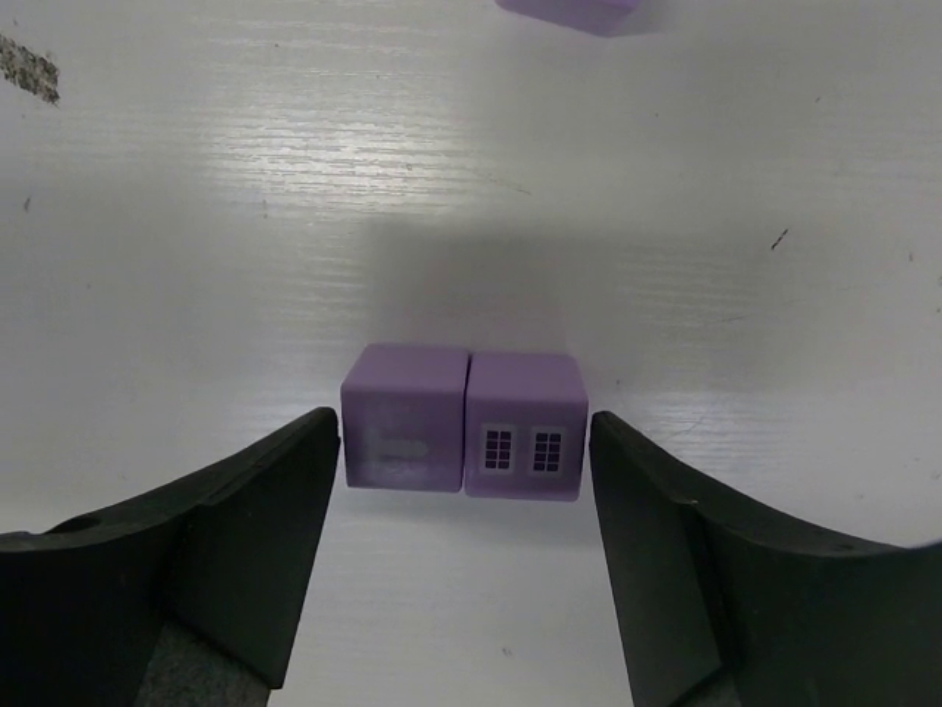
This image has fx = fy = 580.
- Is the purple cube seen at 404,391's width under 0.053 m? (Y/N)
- Y.
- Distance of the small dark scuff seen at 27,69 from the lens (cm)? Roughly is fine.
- Approx. 14 cm.
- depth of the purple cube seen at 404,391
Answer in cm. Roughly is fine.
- Approx. 13 cm.
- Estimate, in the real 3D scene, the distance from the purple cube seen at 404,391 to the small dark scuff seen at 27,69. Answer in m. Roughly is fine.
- Approx. 0.13 m.
